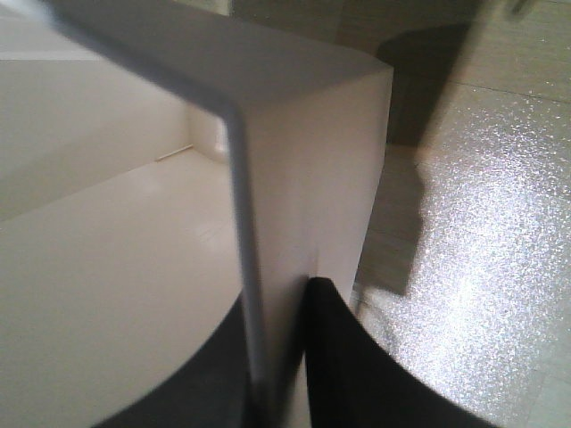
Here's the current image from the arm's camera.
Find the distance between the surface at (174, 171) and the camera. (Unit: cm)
The camera is 41 cm from the surface at (174, 171).
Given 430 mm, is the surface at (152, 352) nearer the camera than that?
Yes
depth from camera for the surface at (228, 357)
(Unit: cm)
Roughly 8 cm.
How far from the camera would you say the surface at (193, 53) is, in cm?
Maybe 8 cm.
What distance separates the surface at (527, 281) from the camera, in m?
The depth is 0.58 m.
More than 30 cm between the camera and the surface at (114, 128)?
Yes
